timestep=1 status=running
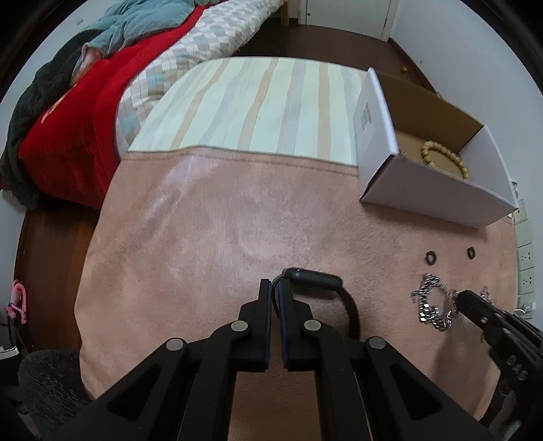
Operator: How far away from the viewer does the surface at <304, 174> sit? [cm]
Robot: The distance between the lens and the surface at <304, 174> is 18.2 centimetres.
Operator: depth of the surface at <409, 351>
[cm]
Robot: Measured from the camera, the surface at <409, 351> is 13.1 centimetres away.
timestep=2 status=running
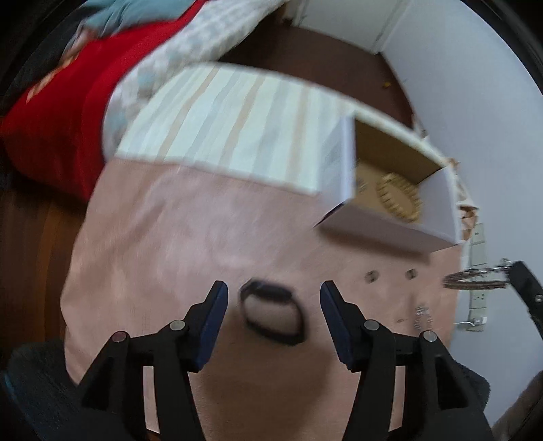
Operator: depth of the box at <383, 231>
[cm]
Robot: Measured from the camera, the box at <383, 231> is 19.8 centimetres away.
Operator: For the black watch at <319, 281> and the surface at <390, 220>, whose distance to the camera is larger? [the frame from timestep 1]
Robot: Of the black watch at <319, 281> and the surface at <390, 220>, the one farther from the camera is the surface at <390, 220>.
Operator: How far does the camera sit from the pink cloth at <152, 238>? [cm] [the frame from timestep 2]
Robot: The pink cloth at <152, 238> sits 18.7 centimetres from the camera.
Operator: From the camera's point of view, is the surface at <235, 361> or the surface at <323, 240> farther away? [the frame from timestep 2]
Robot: Of the surface at <323, 240> and the surface at <235, 361>, the camera is farther from the surface at <323, 240>.
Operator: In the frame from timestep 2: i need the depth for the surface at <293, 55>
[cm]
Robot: From where the picture was taken, the surface at <293, 55> is about 105.2 centimetres away.
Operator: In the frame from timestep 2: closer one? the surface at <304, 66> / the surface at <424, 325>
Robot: Of the surface at <304, 66> and the surface at <424, 325>, the lower depth value goes to the surface at <424, 325>.
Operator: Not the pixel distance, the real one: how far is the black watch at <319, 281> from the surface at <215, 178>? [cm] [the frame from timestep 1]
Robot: A string stretched from the black watch at <319, 281> to the surface at <215, 178> would measure 12.7 centimetres.
